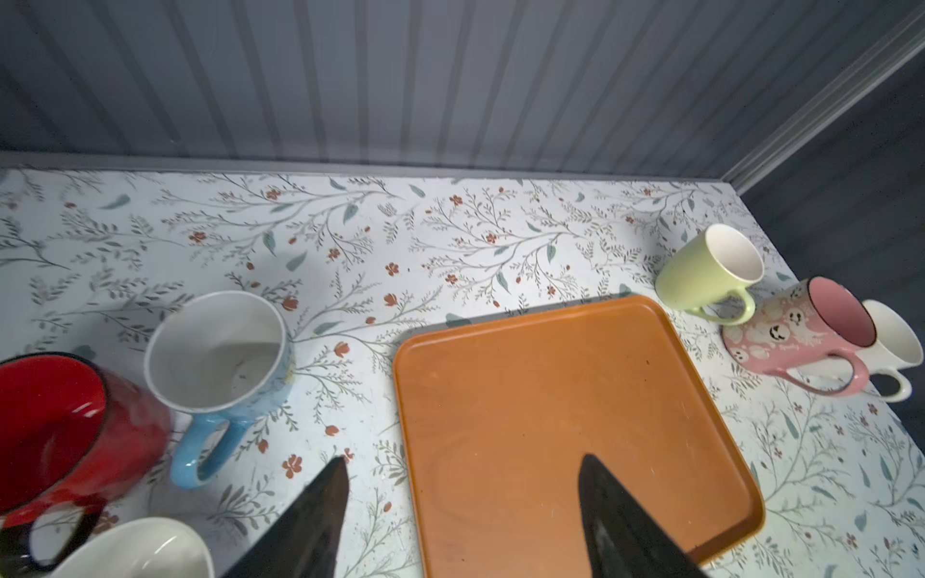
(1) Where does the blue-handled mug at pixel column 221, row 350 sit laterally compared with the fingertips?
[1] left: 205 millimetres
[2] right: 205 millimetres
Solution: 1
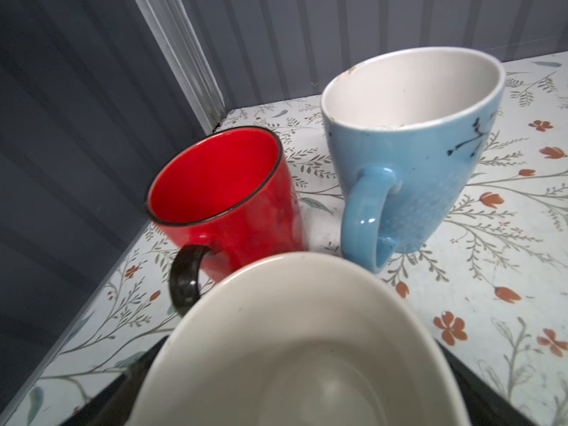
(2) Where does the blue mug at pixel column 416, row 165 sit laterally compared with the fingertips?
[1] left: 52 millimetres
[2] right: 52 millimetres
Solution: 2
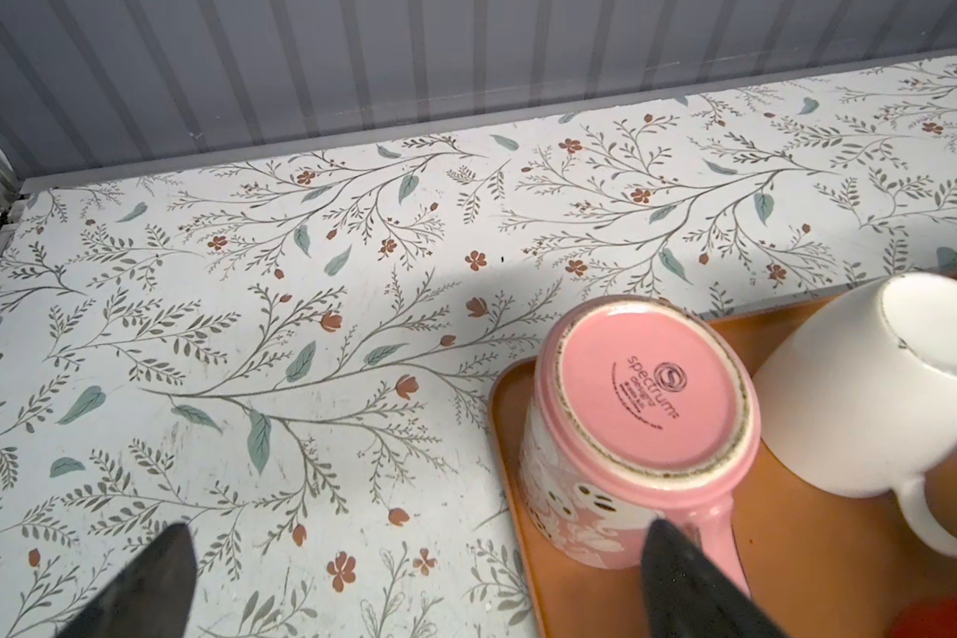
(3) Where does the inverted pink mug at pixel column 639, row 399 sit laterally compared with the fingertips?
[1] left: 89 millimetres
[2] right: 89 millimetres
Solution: 2
